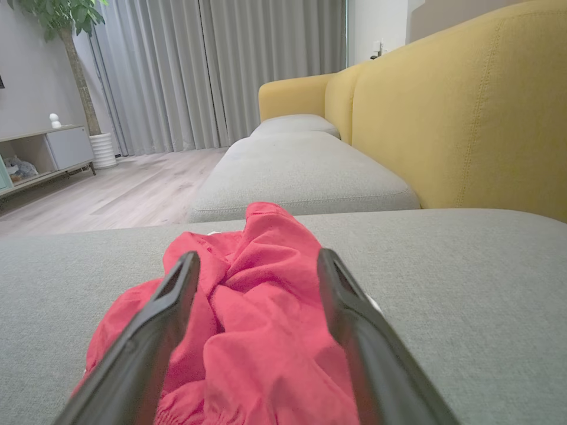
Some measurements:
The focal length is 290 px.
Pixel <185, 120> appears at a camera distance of 3.69 m.
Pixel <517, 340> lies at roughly 0.23 m from the camera.
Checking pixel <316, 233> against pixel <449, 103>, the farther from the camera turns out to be pixel <449, 103>.
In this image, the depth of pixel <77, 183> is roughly 2.56 m.
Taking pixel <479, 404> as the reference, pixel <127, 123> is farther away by 3.50 m.
